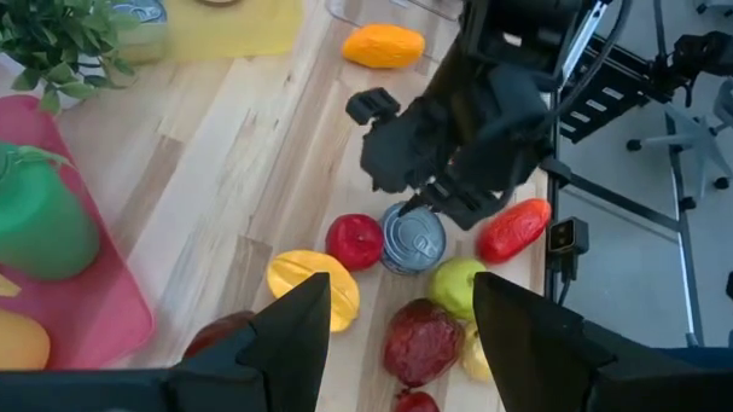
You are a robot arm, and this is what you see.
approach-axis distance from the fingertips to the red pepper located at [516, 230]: 36.6 centimeters
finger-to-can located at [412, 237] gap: 36.3 centimeters
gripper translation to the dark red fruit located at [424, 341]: right: 4.2 centimeters, then down: 19.1 centimeters, then forward: 23.1 centimeters
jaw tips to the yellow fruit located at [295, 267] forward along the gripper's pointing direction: 25.6 centimeters
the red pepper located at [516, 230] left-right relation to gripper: right
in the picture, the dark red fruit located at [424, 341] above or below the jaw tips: below
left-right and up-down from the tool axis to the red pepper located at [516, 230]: right: 17.2 centimeters, then down: 12.4 centimeters
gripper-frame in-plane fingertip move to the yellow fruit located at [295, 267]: left: 8.8 centimeters, then down: 12.2 centimeters
